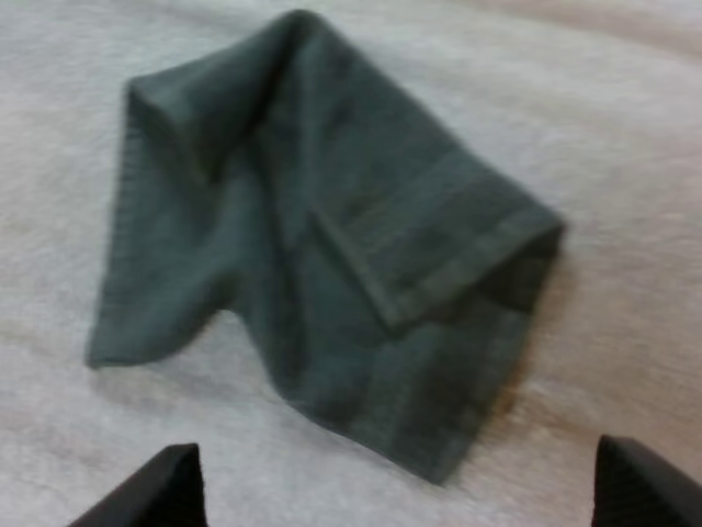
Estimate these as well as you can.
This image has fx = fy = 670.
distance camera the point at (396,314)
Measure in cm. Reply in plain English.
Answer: It's roughly 38.6 centimetres from the lens.
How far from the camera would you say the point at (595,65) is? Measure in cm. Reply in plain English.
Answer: Estimated at 38.9 centimetres.
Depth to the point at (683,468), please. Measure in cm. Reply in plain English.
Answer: 36.7 centimetres.
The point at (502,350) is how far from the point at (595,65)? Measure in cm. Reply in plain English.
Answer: Looks like 17.3 centimetres.
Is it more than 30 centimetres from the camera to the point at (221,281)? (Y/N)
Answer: Y
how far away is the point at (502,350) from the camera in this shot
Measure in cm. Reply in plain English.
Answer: 38.0 centimetres or so.
